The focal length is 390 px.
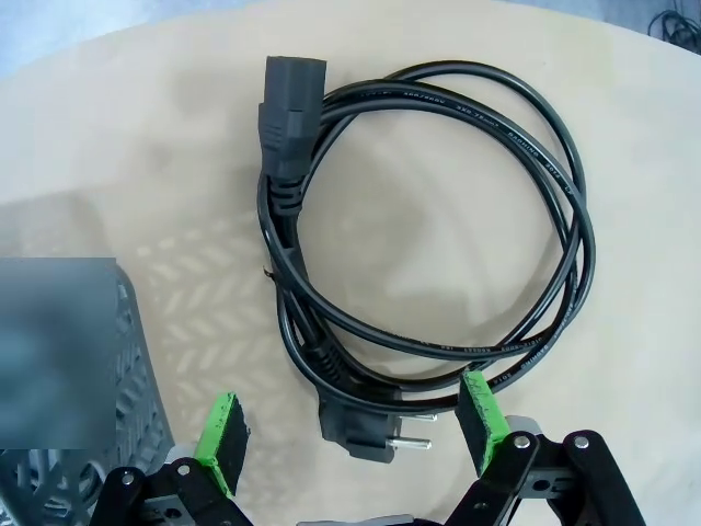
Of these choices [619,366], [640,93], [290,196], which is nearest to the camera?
[290,196]

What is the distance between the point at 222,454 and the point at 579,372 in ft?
0.66

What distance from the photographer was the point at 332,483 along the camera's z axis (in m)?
0.21

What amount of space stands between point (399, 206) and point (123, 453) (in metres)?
0.16

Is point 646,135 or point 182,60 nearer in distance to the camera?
point 182,60

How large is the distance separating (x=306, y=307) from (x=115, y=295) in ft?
0.29

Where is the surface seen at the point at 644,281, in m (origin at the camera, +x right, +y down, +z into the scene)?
(0.174, -0.001, 0.196)

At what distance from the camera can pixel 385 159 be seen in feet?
0.55

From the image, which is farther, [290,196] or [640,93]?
[640,93]

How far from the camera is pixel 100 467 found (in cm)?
11.6

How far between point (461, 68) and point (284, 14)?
0.08 m

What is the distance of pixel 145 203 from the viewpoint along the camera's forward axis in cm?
16.3

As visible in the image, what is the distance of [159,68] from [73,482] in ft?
0.57

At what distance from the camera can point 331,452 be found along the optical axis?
20.6 centimetres

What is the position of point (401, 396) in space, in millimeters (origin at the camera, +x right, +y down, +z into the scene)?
(22, 56, 189)

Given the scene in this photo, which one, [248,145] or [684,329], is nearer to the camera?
[248,145]

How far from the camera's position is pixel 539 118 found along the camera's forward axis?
0.17 m

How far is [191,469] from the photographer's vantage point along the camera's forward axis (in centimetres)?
9.1

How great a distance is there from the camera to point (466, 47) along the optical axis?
0.15 m

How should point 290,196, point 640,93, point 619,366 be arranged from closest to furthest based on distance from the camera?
point 290,196
point 640,93
point 619,366

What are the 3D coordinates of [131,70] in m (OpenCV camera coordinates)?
(-0.106, -0.099, 0.145)

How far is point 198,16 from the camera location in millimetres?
143

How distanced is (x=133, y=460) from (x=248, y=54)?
0.616 feet
